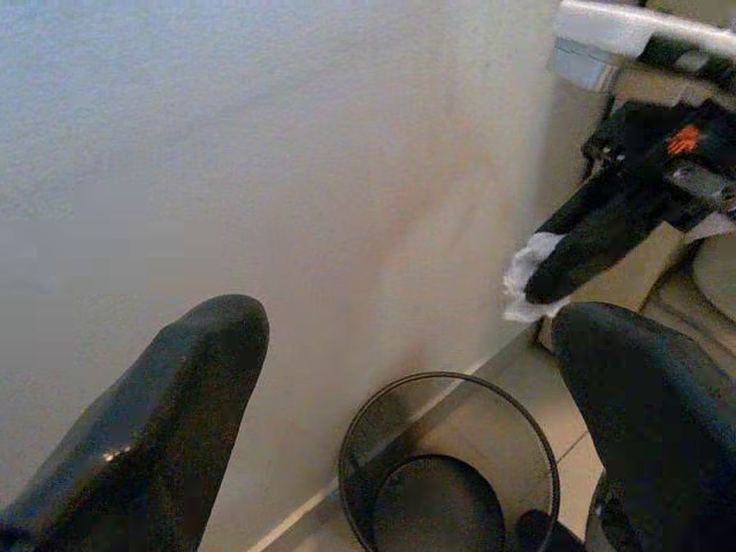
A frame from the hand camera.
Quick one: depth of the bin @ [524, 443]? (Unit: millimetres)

I'd say 660mm.

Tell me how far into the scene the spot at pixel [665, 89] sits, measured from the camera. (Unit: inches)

It's about 5.8in away.

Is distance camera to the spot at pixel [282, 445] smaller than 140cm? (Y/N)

Y

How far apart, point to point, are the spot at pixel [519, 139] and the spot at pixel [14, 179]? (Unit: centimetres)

They're about 45.2cm apart.

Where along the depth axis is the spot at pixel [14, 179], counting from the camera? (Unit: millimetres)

Close to 230mm.

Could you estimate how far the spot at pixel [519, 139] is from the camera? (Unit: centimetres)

Roughly 51.1cm.

